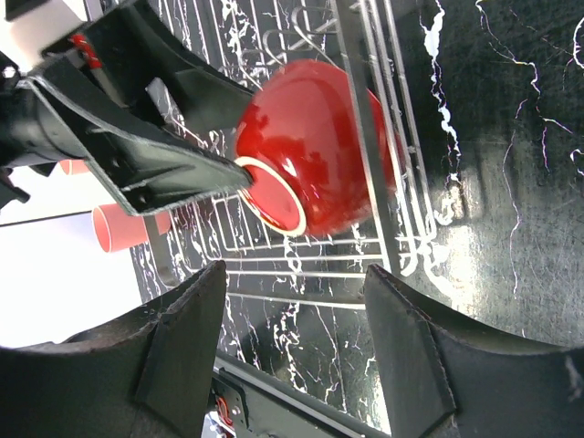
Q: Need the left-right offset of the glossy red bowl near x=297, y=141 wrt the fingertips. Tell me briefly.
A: 0.003 m right.
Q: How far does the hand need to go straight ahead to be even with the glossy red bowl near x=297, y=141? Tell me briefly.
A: About 0.080 m along the axis.
